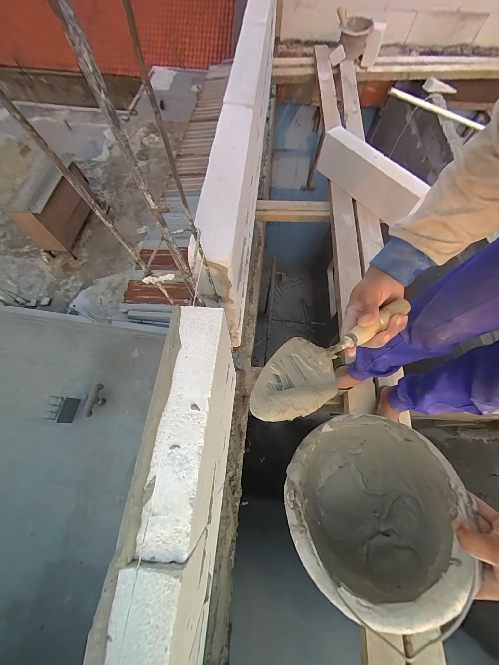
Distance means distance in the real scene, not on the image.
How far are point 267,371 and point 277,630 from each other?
1.546 metres

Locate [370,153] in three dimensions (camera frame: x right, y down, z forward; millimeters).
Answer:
(589, -873, 1188)

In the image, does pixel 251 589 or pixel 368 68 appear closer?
pixel 251 589

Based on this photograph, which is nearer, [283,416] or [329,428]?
[283,416]

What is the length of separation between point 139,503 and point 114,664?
16.2cm

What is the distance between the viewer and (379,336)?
1.146 feet

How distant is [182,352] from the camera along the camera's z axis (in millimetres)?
437

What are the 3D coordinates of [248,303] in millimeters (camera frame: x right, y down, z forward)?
(-4, -139, 1160)

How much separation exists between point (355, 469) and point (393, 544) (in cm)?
12.1

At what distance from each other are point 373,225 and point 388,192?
19.1 centimetres

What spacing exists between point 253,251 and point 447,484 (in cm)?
117.1

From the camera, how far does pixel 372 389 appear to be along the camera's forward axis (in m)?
0.950

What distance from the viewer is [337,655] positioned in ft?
3.378

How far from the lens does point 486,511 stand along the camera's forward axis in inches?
12.40

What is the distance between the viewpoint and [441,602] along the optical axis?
0.908ft

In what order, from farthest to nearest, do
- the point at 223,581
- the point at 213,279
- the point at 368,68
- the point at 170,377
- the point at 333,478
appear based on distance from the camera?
1. the point at 368,68
2. the point at 223,581
3. the point at 213,279
4. the point at 333,478
5. the point at 170,377

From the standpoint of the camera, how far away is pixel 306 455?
0.442 m

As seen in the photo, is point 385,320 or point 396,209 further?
point 396,209

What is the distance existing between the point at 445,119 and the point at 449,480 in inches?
104.39

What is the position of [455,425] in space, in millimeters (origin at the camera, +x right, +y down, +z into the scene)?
(1236, 562, 1461)

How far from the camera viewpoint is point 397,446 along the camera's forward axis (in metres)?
0.452

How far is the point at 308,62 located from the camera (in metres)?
1.926

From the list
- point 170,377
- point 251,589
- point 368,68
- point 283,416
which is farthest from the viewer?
point 368,68
